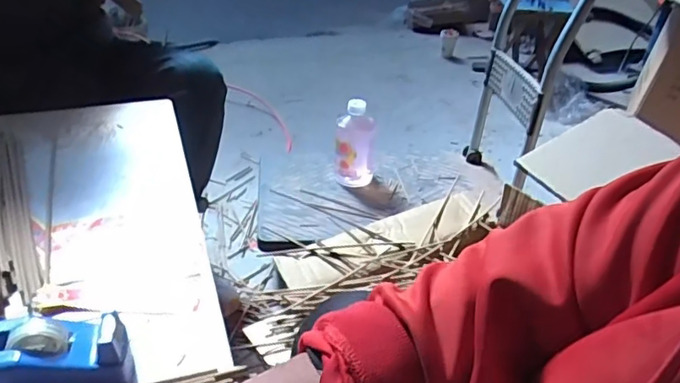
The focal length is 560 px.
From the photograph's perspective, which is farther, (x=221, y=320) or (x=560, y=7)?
(x=560, y=7)

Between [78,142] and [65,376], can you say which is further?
[78,142]

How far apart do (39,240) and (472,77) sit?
5.987 feet

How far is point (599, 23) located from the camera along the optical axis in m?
2.242

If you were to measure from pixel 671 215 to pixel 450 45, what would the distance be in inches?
85.62

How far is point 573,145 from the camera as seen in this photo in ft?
2.544

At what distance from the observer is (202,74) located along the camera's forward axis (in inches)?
37.13

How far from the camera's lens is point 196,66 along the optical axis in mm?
936

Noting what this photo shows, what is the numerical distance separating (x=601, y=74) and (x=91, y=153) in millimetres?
1915

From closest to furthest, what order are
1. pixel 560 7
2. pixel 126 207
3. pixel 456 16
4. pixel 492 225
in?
pixel 126 207 < pixel 492 225 < pixel 560 7 < pixel 456 16

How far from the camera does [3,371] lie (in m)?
0.402

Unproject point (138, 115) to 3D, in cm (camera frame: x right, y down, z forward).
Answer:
(-29.6, -11.2, 82.4)

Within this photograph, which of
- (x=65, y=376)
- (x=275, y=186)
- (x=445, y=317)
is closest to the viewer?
(x=445, y=317)

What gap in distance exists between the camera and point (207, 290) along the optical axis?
53.4 centimetres

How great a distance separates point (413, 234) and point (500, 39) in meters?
0.593

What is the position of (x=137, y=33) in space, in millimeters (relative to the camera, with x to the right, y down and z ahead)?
(-802, -628, 2221)

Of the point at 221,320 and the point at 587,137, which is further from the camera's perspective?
the point at 587,137

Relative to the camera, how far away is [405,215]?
0.951 meters

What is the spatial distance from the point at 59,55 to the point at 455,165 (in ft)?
2.855

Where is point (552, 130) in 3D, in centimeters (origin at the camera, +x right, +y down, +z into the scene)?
(65.9, -19.0, 173.8)

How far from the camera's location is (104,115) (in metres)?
0.828

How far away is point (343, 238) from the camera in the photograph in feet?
2.982

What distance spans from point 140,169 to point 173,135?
0.085 meters
